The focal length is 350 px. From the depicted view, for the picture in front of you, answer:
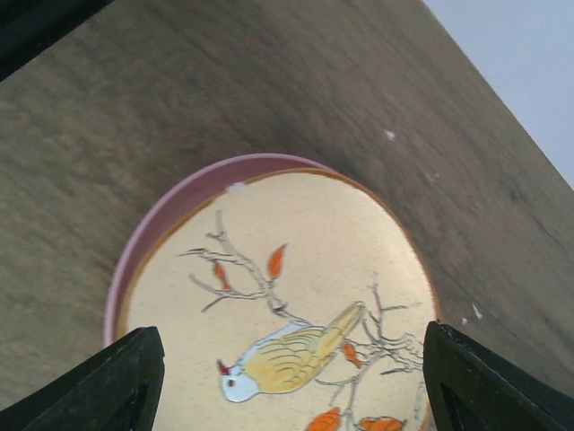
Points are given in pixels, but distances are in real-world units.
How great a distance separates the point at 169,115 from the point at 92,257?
0.10m

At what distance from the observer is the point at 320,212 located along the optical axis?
217 millimetres

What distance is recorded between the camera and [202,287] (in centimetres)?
18.4

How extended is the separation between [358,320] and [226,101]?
173 millimetres

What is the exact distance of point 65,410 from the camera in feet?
0.18

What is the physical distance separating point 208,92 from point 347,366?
0.20 metres

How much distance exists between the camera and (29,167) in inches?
7.38

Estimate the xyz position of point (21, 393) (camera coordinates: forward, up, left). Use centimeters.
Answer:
(17.2, -8.6, 13.3)

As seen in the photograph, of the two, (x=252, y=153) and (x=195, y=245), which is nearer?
(x=195, y=245)

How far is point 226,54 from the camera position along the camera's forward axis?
252 mm

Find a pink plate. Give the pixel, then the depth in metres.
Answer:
[152,224], 0.182 metres

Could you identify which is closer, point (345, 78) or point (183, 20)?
point (183, 20)

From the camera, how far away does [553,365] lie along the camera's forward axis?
0.37 metres

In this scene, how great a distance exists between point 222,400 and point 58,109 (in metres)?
0.18

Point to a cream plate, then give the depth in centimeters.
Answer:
(305, 252), 21.5 centimeters

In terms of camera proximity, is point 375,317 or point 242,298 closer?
point 242,298

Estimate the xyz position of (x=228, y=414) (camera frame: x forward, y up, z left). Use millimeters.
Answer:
(181, -102, 32)

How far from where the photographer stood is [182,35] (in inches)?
9.39

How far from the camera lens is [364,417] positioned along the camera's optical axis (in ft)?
0.70
